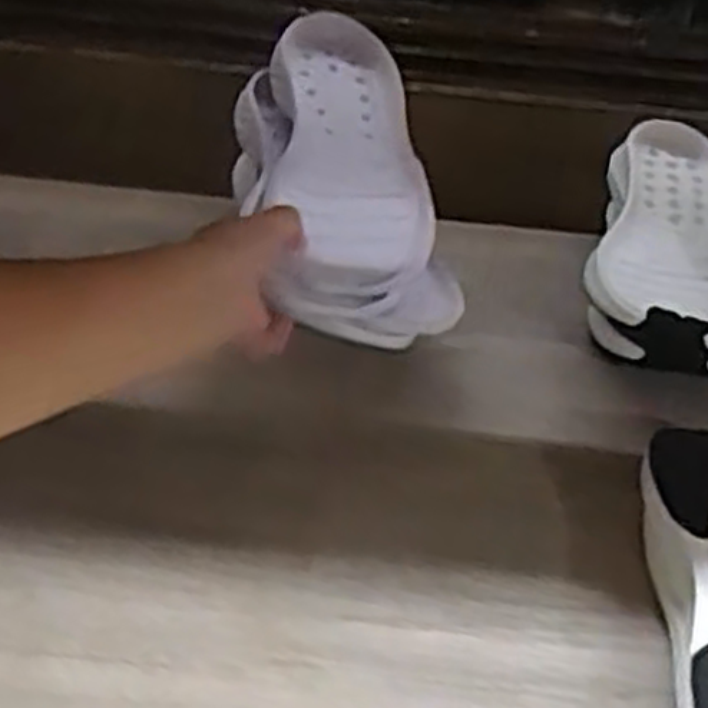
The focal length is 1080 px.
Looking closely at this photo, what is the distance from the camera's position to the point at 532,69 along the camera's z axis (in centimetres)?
185.3

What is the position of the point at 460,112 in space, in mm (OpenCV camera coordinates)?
(151, -345, 1513)

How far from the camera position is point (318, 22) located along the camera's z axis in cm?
80.0

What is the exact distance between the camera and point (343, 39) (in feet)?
2.623

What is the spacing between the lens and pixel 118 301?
47.7cm

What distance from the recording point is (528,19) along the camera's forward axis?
6.299 ft

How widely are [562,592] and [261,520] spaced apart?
0.148 meters

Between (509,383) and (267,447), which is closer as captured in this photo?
(267,447)

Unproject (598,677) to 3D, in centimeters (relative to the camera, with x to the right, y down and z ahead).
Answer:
(10.4, 13.5, 49.8)

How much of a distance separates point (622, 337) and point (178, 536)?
1.010 feet

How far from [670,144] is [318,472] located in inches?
17.63

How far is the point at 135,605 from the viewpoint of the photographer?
0.504 m

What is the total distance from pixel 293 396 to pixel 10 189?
0.354m

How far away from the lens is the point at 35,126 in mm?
1488

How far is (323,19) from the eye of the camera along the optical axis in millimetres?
800

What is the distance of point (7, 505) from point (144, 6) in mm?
1597

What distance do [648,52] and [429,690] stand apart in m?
1.819

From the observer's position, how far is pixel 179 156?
4.819ft

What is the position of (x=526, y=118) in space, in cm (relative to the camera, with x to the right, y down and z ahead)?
(23.9, -32.9, 148.6)
